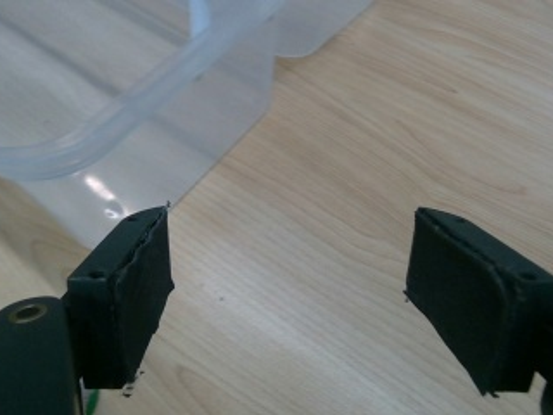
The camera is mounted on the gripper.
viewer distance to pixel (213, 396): 18.5 centimetres
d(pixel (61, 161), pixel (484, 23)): 37.3 centimetres
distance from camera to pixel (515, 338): 7.0 centimetres
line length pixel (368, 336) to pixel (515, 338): 14.4 centimetres
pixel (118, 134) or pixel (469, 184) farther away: pixel (469, 184)
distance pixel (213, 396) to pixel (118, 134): 13.4 centimetres
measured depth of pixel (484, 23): 34.7 centimetres
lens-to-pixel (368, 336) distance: 20.6 centimetres
